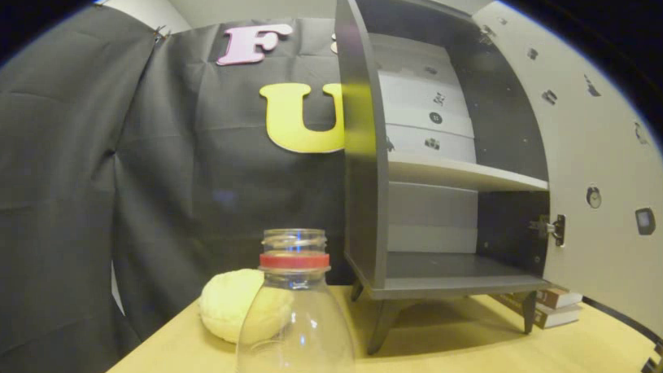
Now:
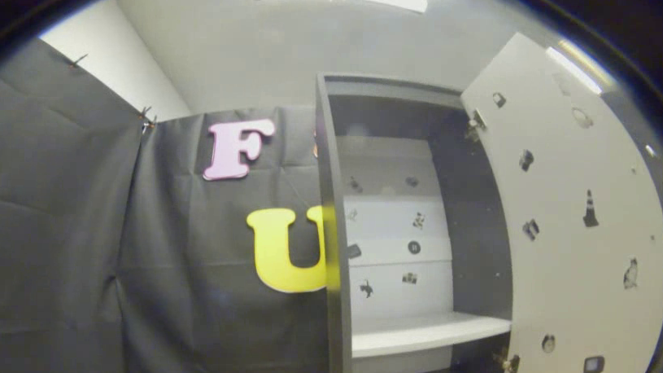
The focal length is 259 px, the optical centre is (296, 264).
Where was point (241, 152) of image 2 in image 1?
[257, 45]
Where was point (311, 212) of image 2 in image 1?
[327, 87]
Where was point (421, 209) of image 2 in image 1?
[441, 91]
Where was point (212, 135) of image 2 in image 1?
[228, 35]
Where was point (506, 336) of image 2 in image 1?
[545, 196]
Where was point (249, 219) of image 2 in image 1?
[262, 90]
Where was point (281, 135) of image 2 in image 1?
[298, 35]
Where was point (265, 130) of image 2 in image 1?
[282, 31]
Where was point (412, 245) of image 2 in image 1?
[433, 115]
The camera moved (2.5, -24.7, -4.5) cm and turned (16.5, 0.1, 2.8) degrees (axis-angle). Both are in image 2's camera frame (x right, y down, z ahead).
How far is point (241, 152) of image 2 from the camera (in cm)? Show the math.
Match in image 1: (257, 45)
Lens distortion: too large to triangulate
Depth by eye ≈ 95.0 cm
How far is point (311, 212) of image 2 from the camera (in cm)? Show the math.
Match in image 1: (327, 87)
Lens distortion: too large to triangulate
Depth by eye ≈ 87.3 cm
